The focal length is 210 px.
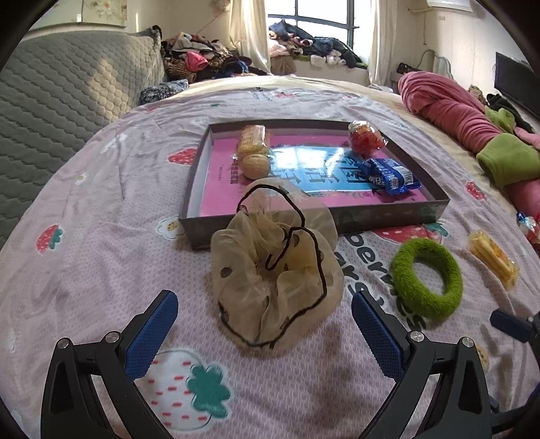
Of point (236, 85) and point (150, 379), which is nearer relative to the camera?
point (150, 379)

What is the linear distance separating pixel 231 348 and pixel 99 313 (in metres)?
0.11

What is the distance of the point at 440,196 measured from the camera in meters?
0.20

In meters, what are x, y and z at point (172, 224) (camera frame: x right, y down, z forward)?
(-0.096, -0.007, 0.198)

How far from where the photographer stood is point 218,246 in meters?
0.13

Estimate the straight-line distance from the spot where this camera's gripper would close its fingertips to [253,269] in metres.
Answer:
0.01

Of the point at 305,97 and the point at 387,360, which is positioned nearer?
the point at 387,360

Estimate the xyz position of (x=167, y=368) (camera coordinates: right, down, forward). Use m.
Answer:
(-0.064, 0.089, 0.102)

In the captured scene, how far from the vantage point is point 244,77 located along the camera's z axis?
118.5cm

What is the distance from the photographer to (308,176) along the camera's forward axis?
0.812 feet

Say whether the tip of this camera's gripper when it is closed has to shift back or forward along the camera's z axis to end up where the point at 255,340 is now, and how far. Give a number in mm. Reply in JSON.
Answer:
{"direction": "back", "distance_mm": 21}

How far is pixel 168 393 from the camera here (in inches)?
3.55

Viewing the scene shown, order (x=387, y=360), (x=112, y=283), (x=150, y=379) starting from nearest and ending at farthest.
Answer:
(x=387, y=360), (x=150, y=379), (x=112, y=283)

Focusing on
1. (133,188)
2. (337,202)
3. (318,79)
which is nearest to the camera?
(337,202)

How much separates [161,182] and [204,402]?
9.91 inches

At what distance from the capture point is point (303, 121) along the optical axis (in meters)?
0.32

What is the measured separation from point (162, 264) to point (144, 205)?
0.317 feet

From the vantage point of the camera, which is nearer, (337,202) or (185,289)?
(185,289)

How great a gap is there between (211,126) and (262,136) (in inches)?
4.13

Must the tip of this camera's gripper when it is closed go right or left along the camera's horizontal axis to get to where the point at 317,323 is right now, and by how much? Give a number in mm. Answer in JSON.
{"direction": "right", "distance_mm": 35}

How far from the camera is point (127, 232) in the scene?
0.18 meters

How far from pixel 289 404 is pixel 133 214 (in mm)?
235

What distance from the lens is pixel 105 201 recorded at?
0.727 feet

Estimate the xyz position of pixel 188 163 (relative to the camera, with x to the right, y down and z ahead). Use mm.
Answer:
(-115, -100, 281)

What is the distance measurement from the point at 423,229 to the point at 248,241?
0.648 ft

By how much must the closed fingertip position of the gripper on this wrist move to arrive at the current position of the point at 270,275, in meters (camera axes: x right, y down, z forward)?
(0.002, -0.006, 0.004)

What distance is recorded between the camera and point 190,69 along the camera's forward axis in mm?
1141
